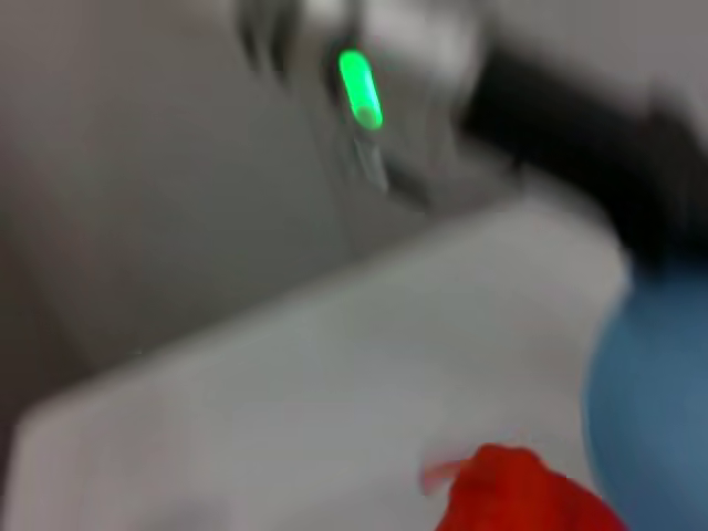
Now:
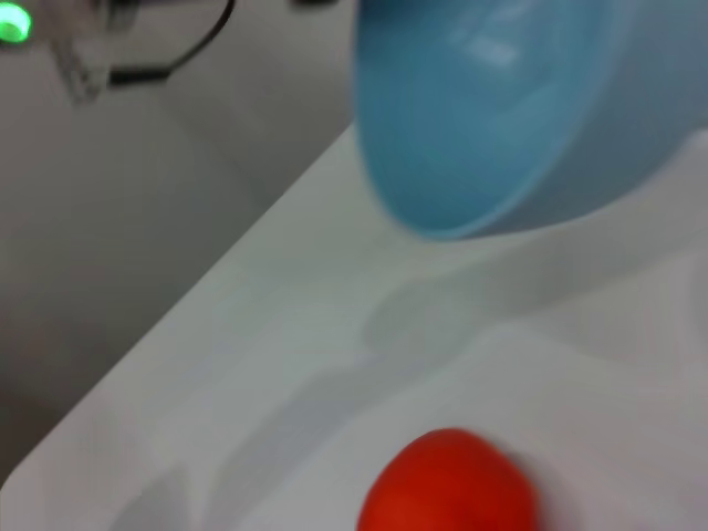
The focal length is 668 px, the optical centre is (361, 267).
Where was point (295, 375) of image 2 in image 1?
[368, 430]
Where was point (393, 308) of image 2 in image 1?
[497, 410]
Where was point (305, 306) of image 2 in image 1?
[398, 362]
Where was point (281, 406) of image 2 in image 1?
[344, 455]
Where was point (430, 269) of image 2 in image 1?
[550, 389]
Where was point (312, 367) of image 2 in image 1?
[389, 430]
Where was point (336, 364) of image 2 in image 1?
[417, 440]
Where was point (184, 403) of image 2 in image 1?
[239, 400]
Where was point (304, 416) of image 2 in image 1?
[367, 479]
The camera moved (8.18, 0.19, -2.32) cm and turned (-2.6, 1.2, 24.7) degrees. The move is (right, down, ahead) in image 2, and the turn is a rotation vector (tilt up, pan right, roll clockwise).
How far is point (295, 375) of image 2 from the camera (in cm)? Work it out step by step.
In image 1: (368, 430)
Lens distortion: small
With the camera's turn undone = (368, 430) rotated by (2.6, -1.2, -24.7) degrees = (415, 384)
Shift in x = 415 - 295 = 120 px
Pixels from centre = 415 - 361 = 54 px
Depth = (focal length · move right - pixels from centre · move ahead) / shift = (668 · 8.18 - 54 · (-2.32)) / 120 = (5464.24 - (-125.28)) / 120 = 5589.52 / 120 = 46.6 cm
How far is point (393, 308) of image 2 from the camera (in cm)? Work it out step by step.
In image 1: (497, 410)
Lens distortion: small
With the camera's turn undone = (497, 410) rotated by (2.6, -1.2, -24.7) degrees = (522, 313)
Shift in x = 522 - 393 = 129 px
Pixels from centre = 522 - 361 = 161 px
Depth = (focal length · move right - pixels from centre · move ahead) / shift = (668 · 8.18 - 161 · (-2.32)) / 129 = (5464.24 - (-373.52)) / 129 = 5837.76 / 129 = 45.3 cm
